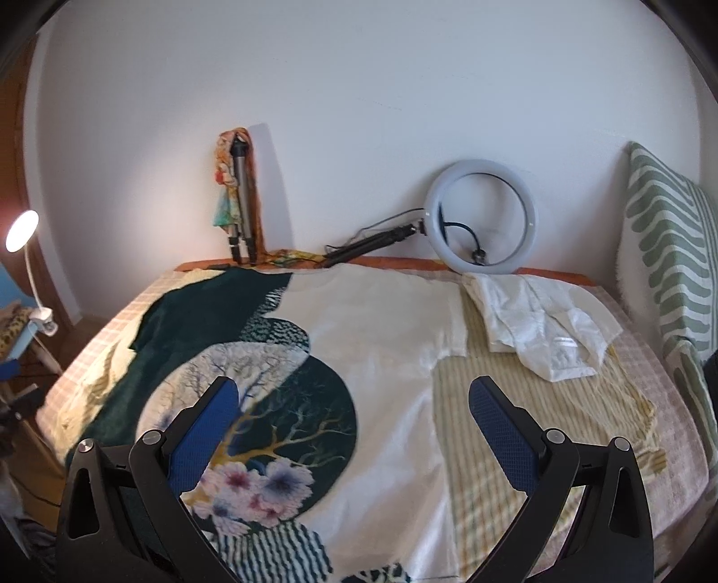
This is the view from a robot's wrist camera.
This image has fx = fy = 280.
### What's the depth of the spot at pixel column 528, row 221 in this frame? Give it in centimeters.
About 47.3 cm.

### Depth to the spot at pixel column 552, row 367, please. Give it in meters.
About 0.286 m.

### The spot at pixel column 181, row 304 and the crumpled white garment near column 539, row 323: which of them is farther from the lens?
The spot at pixel column 181, row 304.

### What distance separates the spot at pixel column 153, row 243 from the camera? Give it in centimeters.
About 72.2 cm.

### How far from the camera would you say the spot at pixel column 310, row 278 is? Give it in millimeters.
About 548 mm.

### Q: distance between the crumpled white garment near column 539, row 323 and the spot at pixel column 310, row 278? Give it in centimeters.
About 42.3 cm.

